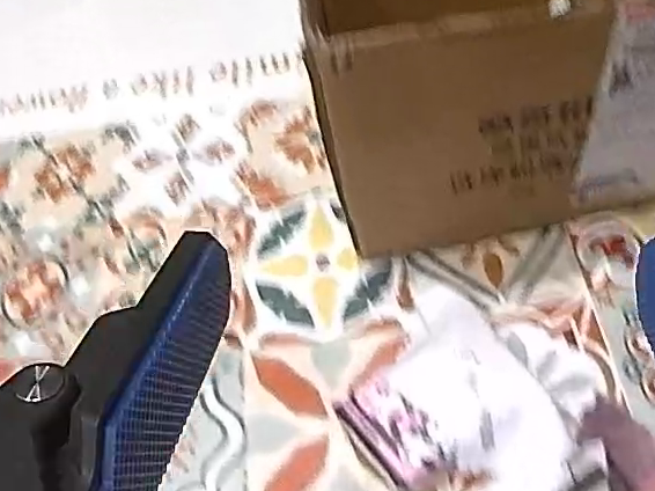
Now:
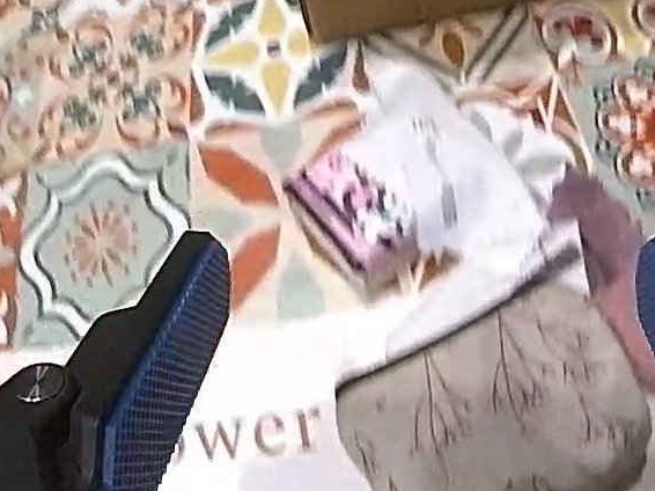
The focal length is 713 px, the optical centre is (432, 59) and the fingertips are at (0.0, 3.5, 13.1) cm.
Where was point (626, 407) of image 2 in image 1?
out of view
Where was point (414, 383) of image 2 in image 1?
out of view
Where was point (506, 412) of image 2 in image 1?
out of view
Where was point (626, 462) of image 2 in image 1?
out of view
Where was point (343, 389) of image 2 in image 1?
out of view
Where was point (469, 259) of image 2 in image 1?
[503, 477]
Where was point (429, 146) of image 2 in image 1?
[471, 377]
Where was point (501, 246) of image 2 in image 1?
[533, 465]
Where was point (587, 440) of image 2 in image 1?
out of view
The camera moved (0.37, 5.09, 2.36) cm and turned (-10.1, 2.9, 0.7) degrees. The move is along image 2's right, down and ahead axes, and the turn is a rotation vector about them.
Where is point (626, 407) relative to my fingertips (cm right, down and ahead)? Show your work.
Same point in image 1: out of view, so can't triangulate
Estimated depth ≈ 20.8 cm
Right of the camera ≈ 6.4 cm
Down from the camera ≈ 11.4 cm
From the fingertips = (right, down, depth) − fingertips = (6.4, 11.4, 20.8) − (0.0, 3.5, 13.1) = (6.4, 7.9, 7.7) cm
Between the fingers? no
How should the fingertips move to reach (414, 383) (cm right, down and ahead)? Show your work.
Same point in image 1: out of view, so can't triangulate
Estimated depth ≈ 23.3 cm
Right of the camera ≈ -0.6 cm
Down from the camera ≈ 11.4 cm
From the fingertips = (right, down, depth) − fingertips = (-0.6, 11.4, 23.3) − (0.0, 3.5, 13.1) = (-0.6, 7.9, 10.2) cm
Between the fingers? no
